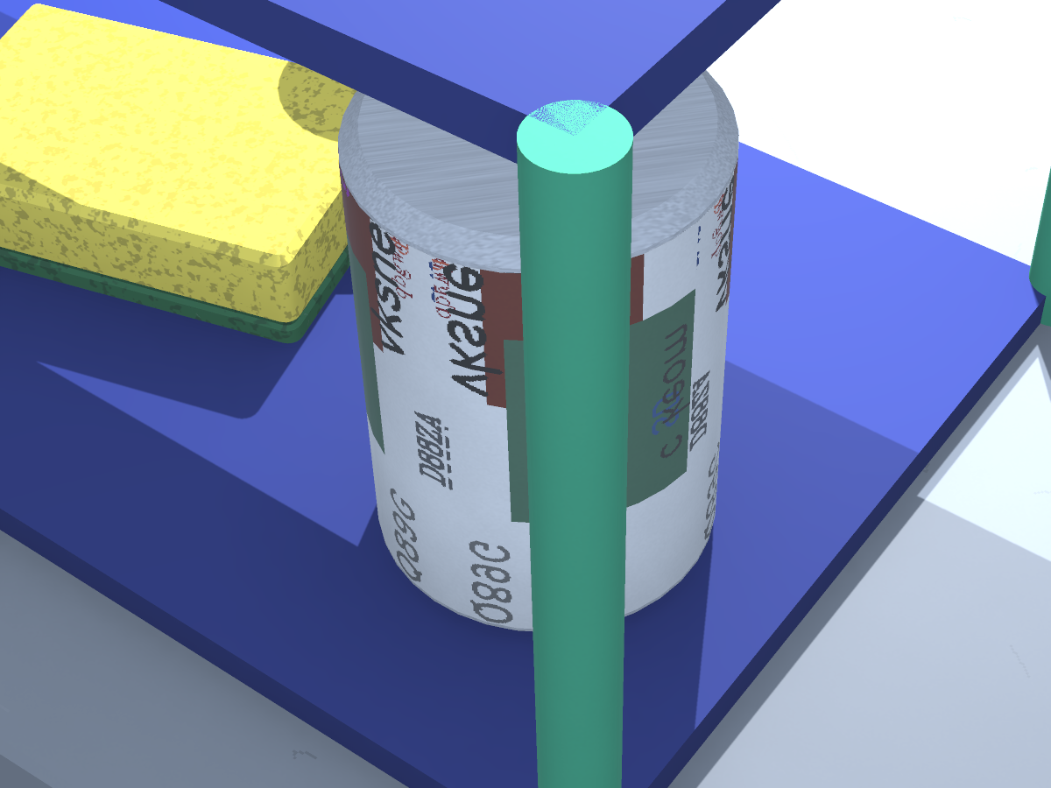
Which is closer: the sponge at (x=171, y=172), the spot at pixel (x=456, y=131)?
It's the spot at pixel (x=456, y=131).
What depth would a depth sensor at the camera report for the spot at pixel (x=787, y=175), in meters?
About 0.540 meters from the camera.
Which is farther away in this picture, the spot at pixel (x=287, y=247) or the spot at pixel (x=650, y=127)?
It's the spot at pixel (x=287, y=247).
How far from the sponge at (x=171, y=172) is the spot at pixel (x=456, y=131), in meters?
Best guess: 0.232 meters.
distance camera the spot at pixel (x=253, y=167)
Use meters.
Estimated at 0.504 meters.
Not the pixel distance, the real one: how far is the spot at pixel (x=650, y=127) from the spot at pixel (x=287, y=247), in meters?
My estimate is 0.130 meters.
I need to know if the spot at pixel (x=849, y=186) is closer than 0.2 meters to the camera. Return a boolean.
false
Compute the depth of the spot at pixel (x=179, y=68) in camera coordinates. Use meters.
0.532 meters or so.
